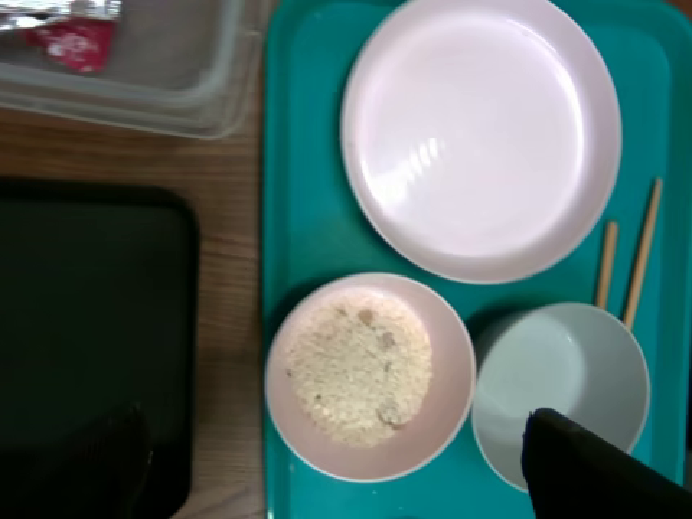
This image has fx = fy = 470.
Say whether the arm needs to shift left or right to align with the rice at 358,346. Right
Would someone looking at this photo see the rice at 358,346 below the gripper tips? No
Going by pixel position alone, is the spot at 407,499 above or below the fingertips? Below
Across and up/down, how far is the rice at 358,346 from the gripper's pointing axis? Right: 1.2cm / down: 10.5cm
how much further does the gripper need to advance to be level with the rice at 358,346 16.8cm
